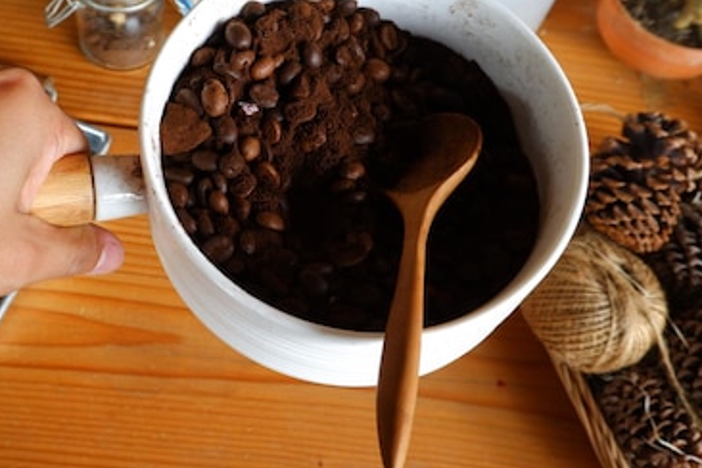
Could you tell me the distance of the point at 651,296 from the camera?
1.40 feet

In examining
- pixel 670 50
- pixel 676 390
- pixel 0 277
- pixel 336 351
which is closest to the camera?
pixel 336 351

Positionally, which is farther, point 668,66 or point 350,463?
point 668,66

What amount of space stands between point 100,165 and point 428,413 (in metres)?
0.23

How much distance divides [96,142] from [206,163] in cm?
18

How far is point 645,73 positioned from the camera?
1.89ft

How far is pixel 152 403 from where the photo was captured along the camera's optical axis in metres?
0.43

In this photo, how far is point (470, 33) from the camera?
37 cm

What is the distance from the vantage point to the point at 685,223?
463 millimetres

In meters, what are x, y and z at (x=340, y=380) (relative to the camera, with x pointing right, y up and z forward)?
(0.00, -0.05, 0.31)

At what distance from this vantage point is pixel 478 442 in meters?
0.45

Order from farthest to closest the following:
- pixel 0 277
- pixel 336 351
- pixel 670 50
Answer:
pixel 670 50, pixel 0 277, pixel 336 351

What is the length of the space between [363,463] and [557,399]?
111 mm

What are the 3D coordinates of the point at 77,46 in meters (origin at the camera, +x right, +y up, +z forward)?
(-0.18, 0.12, 0.52)

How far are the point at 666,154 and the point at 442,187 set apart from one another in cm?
19

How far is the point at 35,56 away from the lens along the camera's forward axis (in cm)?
51

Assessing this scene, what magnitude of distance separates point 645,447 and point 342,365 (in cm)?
19

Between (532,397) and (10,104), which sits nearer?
(10,104)

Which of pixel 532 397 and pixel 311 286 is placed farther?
pixel 532 397

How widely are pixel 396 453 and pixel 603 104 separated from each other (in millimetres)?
368

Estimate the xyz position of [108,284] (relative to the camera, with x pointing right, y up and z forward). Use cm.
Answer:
(-13, -3, 46)

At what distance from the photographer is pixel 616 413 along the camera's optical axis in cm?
42

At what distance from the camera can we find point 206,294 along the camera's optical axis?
0.96 feet
